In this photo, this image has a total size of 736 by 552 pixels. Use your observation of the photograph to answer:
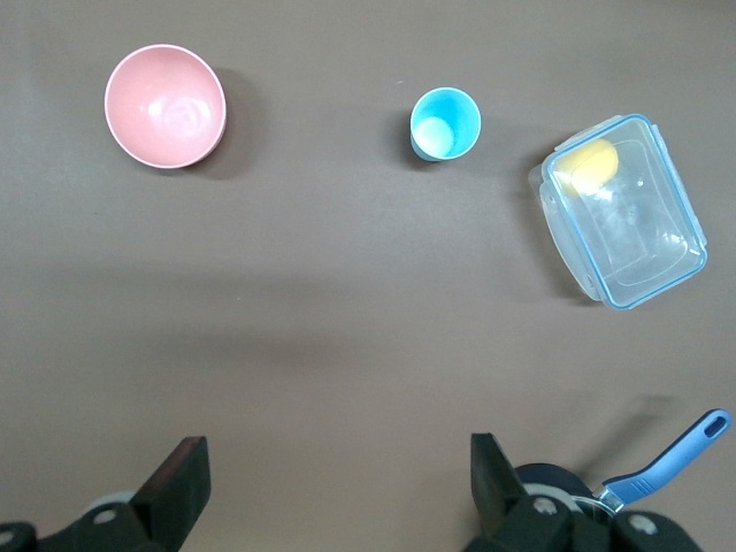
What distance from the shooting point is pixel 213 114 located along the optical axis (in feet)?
1.744

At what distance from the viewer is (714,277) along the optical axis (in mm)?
587

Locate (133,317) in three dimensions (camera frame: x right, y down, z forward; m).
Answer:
(-0.306, 0.052, 0.571)

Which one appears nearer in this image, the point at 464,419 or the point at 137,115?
the point at 137,115

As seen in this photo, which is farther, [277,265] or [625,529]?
[277,265]

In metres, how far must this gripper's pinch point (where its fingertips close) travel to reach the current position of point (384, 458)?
0.475

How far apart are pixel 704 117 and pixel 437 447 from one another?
55.2 cm

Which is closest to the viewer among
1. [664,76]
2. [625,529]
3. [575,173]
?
[625,529]

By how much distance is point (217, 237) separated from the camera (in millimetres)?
564

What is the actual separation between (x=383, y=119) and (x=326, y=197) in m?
0.121

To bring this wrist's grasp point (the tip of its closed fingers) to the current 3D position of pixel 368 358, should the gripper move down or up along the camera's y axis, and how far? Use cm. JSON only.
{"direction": "down", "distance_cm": 4.6}

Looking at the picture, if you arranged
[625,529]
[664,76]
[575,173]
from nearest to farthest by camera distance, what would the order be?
[625,529]
[575,173]
[664,76]

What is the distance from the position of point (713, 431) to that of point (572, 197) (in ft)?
1.075

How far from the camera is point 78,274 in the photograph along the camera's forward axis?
564mm

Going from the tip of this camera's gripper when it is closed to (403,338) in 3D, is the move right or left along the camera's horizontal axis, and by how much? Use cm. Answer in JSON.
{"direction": "right", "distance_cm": 5.3}

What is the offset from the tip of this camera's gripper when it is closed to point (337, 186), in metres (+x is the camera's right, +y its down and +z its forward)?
(-0.031, -0.175, 0.399)

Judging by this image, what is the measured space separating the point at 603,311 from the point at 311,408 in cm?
40.9

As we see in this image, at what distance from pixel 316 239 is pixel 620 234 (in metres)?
0.373

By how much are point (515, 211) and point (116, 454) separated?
61.7 cm

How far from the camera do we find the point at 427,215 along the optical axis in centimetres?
56.9

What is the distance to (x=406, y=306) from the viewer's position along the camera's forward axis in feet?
1.903

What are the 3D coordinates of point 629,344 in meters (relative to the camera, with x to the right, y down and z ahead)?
(0.348, 0.090, 0.594)

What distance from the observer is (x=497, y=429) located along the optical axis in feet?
1.972

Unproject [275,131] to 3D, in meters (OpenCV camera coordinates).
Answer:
(-0.119, -0.182, 0.554)

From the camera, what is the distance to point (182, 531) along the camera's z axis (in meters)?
0.128

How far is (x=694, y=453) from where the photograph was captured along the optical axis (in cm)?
52.3
